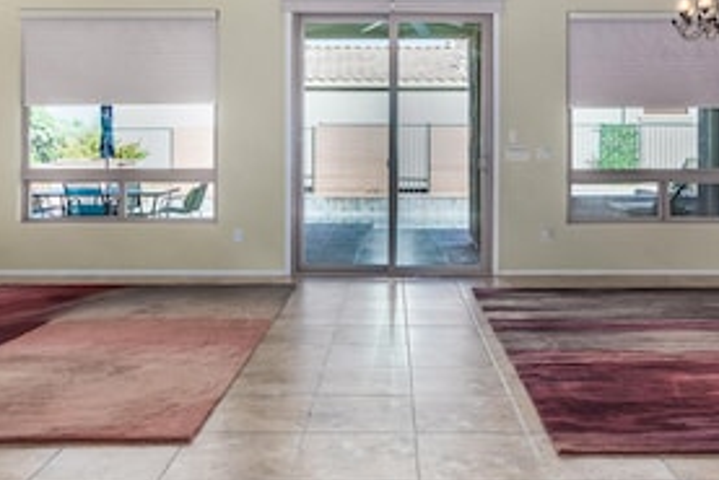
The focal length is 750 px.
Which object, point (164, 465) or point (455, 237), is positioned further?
point (455, 237)

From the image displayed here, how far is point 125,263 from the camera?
721 centimetres

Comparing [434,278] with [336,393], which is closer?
[336,393]

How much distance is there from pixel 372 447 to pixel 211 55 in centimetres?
473

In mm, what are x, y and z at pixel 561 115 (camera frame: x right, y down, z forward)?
(1898, -1177, 6825)

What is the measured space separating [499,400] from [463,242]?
12.1ft

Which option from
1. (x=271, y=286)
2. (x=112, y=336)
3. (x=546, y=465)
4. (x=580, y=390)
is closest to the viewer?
(x=546, y=465)

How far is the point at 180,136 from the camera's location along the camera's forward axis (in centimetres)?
708

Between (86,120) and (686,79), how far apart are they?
563 centimetres

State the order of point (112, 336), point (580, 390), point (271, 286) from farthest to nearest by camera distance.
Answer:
point (271, 286) → point (112, 336) → point (580, 390)

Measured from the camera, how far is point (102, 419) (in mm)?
3508

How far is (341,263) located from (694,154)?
3.47 m

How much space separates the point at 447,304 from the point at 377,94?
87.9 inches

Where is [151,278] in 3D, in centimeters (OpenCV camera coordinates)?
(-189, 31, 711)

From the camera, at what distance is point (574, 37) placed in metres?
6.74

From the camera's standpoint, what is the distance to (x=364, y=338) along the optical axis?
488cm

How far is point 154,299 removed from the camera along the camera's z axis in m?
6.15

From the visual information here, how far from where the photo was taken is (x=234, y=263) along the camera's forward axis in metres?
7.19

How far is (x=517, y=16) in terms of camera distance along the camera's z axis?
6720 millimetres

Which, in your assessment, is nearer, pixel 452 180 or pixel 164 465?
pixel 164 465

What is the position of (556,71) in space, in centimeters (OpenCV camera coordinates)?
(185, -158, 676)

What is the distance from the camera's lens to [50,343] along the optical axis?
4.81 meters

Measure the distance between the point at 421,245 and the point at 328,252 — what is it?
35.7 inches
